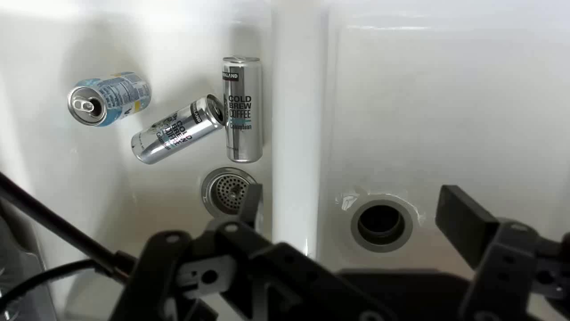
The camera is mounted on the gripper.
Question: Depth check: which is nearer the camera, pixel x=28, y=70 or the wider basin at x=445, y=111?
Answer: pixel x=28, y=70

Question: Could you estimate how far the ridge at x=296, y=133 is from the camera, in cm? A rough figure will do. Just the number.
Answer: 33

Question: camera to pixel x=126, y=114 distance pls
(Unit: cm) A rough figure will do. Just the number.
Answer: 48

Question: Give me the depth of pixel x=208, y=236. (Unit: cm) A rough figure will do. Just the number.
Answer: 12

